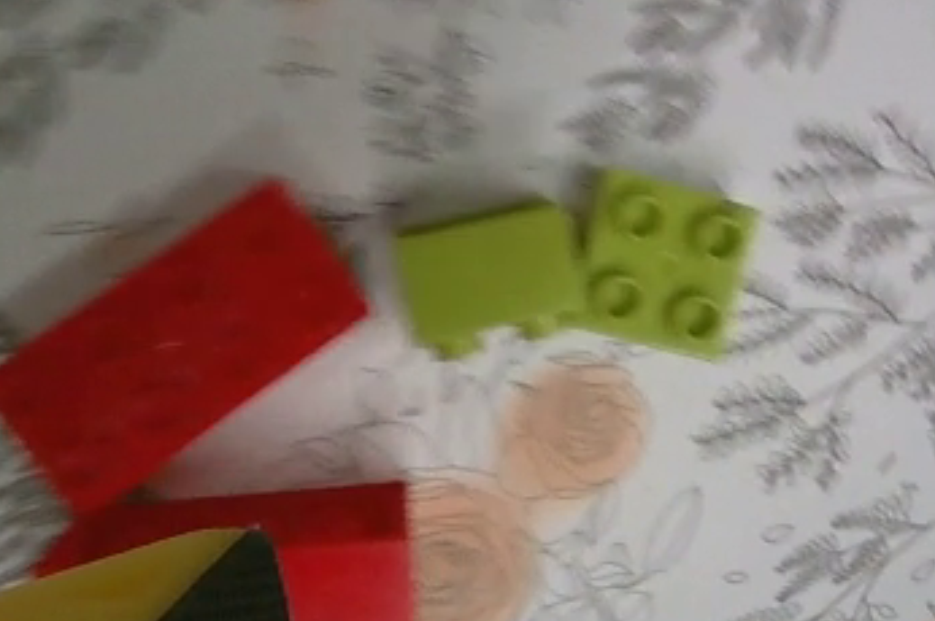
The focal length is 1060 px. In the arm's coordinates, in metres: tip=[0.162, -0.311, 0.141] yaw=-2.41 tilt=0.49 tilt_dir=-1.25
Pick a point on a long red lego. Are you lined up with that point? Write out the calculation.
Long red lego: pixel (136, 373)
Spot straight below the gripper: (502, 360)
Gap right in the image ~ -0.066 m
Gap up in the image ~ 0.004 m
Image right, in the arm's axes = (cos(yaw), sin(yaw)) = (cos(-2.41), sin(-2.41)) = (-0.744, -0.668)
Image up, in the arm's axes = (-sin(yaw), cos(yaw)) = (0.668, -0.744)
Move = gap right * image right + gap up * image up = -0.066 * (-0.744, -0.668) + 0.004 * (0.668, -0.744) = (0.052, 0.041) m
Goal = tip + move = (0.162, -0.311) + (0.052, 0.041) = (0.214, -0.270) m
Length of the move = sqrt(0.052**2 + 0.041**2) = 0.066 m
Lined up (within 0.02 m)? 0.066 >= 0.02, so no
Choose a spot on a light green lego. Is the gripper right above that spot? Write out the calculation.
Light green lego: pixel (666, 244)
Spot straight below the gripper: (502, 360)
Gap right in the image ~ 0.031 m
Gap up in the image ~ 0.024 m
Image right, in the arm's axes = (cos(yaw), sin(yaw)) = (cos(-2.41), sin(-2.41)) = (-0.744, -0.668)
Image up, in the arm's axes = (-sin(yaw), cos(yaw)) = (0.668, -0.744)
Move = gap right * image right + gap up * image up = 0.031 * (-0.744, -0.668) + 0.024 * (0.668, -0.744) = (-0.007, -0.039) m
Goal = tip + move = (0.162, -0.311) + (-0.007, -0.039) = (0.155, -0.350) m
Length of the move = sqrt((-0.007)**2 + (-0.039)**2) = 0.040 m
Lined up (within 0.02 m)? 0.040 >= 0.02, so no
